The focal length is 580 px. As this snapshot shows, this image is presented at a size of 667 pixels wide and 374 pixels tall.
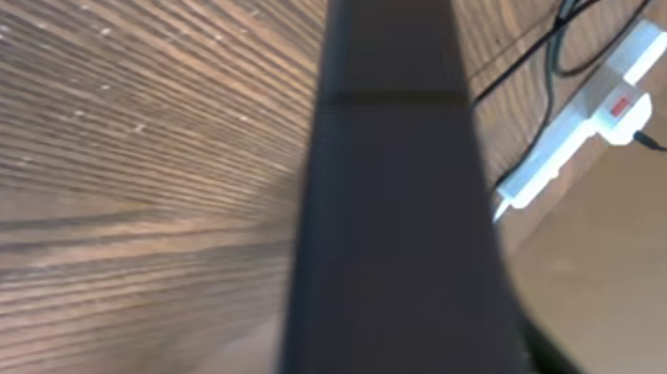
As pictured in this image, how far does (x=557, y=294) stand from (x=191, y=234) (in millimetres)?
776

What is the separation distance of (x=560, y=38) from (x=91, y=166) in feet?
1.022

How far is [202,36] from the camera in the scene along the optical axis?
179mm

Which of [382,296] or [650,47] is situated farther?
[650,47]

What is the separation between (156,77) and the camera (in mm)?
178

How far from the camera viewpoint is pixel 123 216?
0.213 metres

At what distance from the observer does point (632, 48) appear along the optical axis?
49.0cm

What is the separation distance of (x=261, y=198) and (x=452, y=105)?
0.211m

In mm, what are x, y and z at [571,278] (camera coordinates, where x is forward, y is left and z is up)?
(884, -375, -145)

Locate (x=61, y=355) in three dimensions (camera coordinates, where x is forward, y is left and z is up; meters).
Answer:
(0.249, 0.112, -0.070)

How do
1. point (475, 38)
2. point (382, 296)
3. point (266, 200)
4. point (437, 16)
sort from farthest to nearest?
point (475, 38), point (266, 200), point (437, 16), point (382, 296)

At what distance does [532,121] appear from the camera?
1.557 feet

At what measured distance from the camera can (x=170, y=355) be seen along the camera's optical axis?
0.318m

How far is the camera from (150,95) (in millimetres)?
182

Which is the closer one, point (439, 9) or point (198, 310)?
point (439, 9)

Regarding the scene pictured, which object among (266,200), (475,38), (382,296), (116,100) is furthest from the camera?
(475,38)

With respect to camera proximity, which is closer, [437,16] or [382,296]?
[382,296]

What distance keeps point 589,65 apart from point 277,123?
0.336 metres

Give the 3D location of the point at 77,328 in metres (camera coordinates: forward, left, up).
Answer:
(0.243, 0.103, -0.057)

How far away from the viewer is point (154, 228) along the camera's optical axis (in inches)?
9.08

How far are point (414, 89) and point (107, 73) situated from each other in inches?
4.97

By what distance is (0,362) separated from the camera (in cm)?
22.5
